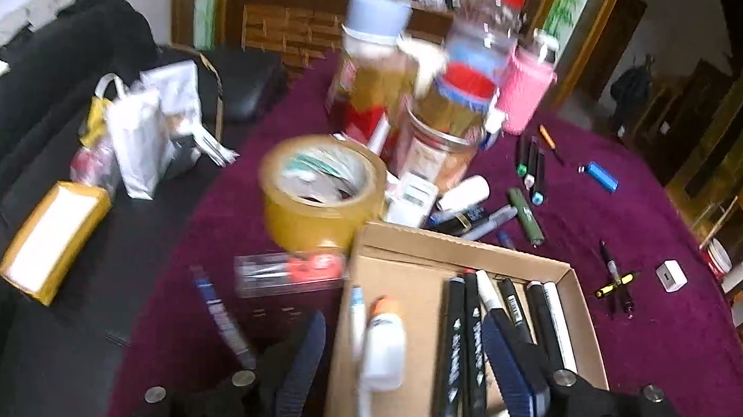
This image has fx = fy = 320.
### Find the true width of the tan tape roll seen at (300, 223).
about 0.10 m

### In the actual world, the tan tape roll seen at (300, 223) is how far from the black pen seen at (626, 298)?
about 0.35 m

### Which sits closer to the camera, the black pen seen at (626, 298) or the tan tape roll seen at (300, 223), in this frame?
the tan tape roll

